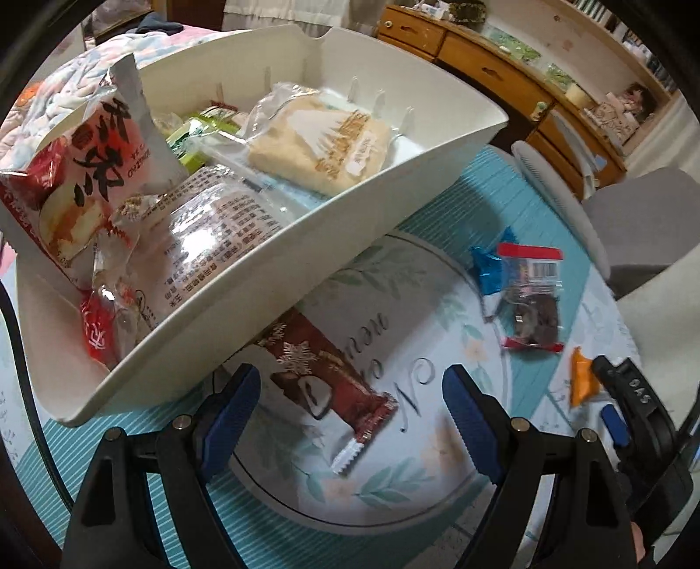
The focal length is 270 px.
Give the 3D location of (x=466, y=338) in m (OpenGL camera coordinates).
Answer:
(0.074, -0.026, -0.158)

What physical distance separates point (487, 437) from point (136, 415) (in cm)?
16.5

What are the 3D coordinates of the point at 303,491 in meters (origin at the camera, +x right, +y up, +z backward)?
(-0.023, -0.098, -0.110)

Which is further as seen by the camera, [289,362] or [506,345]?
[506,345]

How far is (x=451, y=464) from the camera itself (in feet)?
0.417

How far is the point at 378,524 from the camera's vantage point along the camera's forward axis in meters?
0.108

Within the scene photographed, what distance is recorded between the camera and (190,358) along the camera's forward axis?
89 mm

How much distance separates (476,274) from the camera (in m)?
0.178

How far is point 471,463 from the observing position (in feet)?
0.422

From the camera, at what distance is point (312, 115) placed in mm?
167

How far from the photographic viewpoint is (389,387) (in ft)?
0.455

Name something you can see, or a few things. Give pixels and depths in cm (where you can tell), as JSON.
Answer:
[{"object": "dark red snack bar", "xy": [328, 380], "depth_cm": 13.3}, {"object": "pale cracker pack", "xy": [320, 135], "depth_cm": 16.3}, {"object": "red-and-white bag", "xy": [101, 175]}, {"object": "white tray", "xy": [332, 245], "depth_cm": 11.0}, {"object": "blue candy", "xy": [485, 267], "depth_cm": 15.2}, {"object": "clear red-edged packet", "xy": [529, 301]}]

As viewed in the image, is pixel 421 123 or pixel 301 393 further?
pixel 421 123

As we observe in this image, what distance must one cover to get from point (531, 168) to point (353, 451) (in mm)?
332

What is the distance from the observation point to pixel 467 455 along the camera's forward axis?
0.130 meters

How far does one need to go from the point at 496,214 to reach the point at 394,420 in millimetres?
193

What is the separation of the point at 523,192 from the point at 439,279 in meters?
0.182

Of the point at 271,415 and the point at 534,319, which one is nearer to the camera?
the point at 271,415
